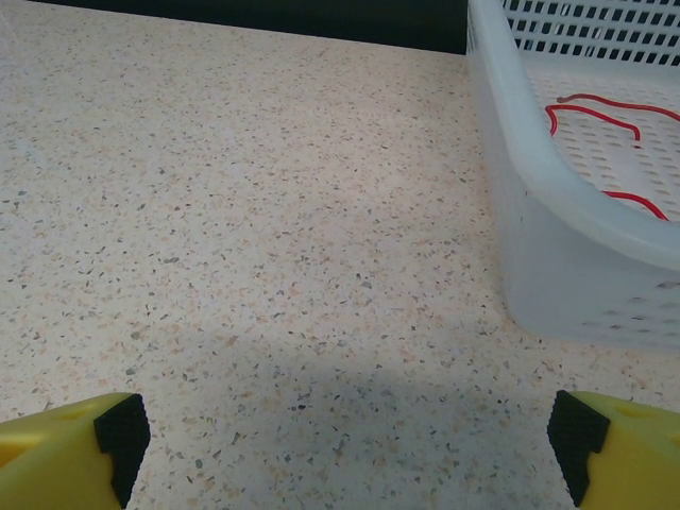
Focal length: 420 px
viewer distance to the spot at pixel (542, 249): 0.137 m
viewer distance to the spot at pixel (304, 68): 0.349 m
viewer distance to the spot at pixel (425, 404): 0.173 m
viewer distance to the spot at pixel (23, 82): 0.315 m
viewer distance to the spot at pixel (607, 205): 0.099 m
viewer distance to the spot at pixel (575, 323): 0.164 m
